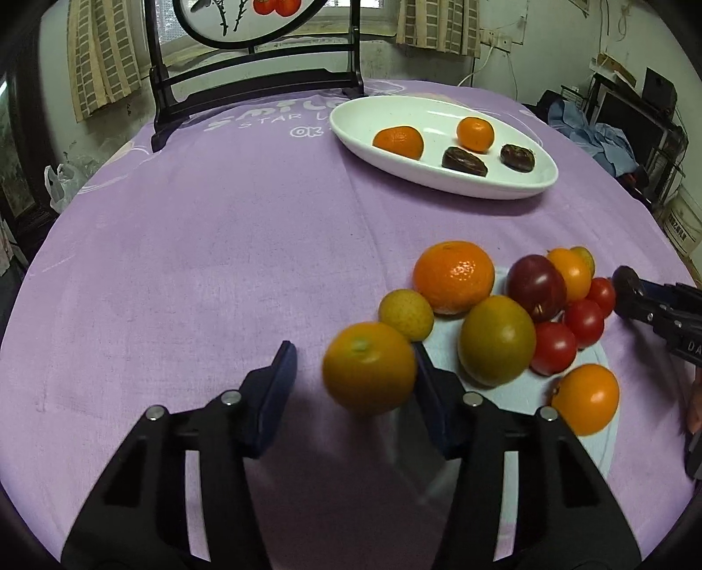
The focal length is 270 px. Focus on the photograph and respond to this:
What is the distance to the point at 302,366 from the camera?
11.9 centimetres

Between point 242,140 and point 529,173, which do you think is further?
point 242,140

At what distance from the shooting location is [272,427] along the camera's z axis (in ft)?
0.25

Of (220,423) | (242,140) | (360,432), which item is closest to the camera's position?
(220,423)

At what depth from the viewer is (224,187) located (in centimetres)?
21.0

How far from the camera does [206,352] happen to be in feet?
0.40

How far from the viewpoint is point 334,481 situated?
8.6cm

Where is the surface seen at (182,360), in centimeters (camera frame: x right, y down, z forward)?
(-8.8, 4.3, 11.6)

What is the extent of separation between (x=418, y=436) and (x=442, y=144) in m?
0.29

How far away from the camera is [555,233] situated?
0.19m

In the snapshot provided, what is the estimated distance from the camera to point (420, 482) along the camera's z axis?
0.09 m

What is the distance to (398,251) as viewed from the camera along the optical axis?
0.17m

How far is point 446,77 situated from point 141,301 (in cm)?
125.6

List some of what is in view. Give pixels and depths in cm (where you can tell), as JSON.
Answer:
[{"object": "purple plum", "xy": [536, 287], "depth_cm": 11.5}, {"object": "small orange", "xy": [370, 367], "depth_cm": 8.8}, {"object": "pale mat", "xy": [592, 443]}, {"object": "black wooden stand", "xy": [259, 83], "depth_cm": 34.7}]

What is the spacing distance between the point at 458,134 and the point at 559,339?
25.2 cm

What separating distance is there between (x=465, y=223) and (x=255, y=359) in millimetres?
166

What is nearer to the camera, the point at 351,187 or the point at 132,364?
the point at 132,364

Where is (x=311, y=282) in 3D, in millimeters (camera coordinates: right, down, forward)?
(-22, 2, 149)
